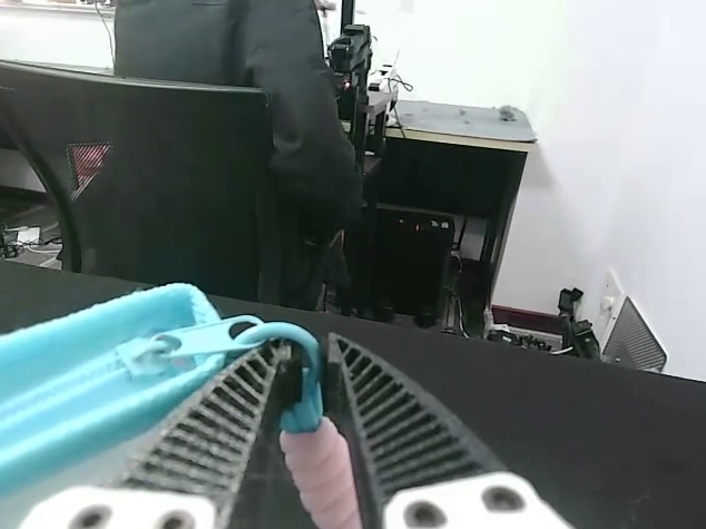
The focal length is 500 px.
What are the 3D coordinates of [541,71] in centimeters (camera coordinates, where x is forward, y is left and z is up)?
(153.5, -57.0, 58.3)

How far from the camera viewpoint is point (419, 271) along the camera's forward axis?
5.077 ft

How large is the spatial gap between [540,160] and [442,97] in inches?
15.01

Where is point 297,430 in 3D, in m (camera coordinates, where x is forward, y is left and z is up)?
(0.132, 0.014, -0.043)

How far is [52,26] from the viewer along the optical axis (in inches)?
67.77

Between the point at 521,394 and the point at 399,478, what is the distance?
1.030 feet

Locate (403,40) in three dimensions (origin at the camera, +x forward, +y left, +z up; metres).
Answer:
(1.628, -0.163, 0.722)

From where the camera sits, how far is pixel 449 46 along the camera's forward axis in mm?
1607

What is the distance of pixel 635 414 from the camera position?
0.358 metres

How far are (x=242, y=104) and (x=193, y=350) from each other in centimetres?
58.0

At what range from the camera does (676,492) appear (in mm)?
306

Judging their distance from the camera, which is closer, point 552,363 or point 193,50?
point 552,363

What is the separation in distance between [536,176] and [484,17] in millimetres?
512

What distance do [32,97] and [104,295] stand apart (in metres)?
0.413

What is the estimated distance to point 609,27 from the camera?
1.351 m

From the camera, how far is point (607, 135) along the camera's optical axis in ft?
4.667

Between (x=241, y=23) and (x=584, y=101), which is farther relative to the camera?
(x=584, y=101)

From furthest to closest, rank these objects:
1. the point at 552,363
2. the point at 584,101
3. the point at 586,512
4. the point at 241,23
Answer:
the point at 584,101, the point at 241,23, the point at 552,363, the point at 586,512

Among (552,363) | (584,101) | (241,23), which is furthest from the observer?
(584,101)

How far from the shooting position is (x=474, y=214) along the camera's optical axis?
1.633 m

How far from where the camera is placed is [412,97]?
1.700 m

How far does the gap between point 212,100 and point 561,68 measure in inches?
47.44

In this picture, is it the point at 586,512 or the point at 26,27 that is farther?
the point at 26,27
